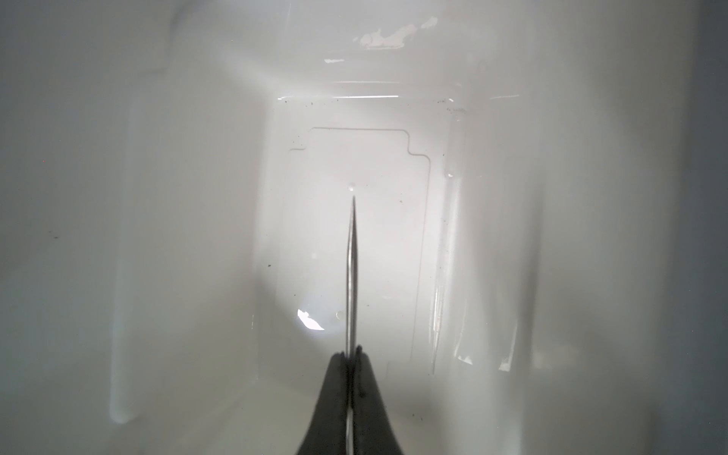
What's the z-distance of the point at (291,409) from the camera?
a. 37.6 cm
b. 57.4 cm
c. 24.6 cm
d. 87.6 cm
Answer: c
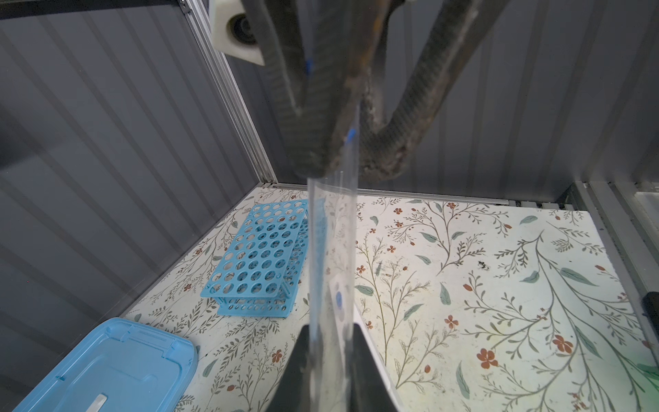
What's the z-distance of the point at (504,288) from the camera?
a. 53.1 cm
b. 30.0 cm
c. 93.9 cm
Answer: b
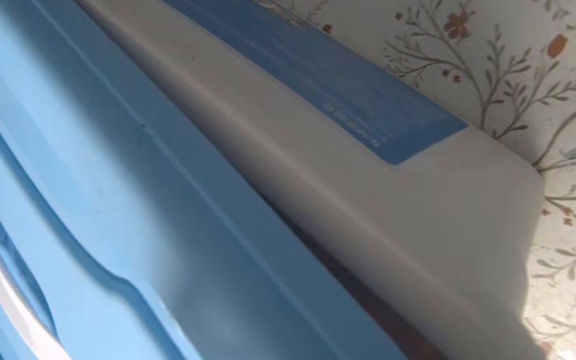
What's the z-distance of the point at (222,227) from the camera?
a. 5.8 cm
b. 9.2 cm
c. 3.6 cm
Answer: b
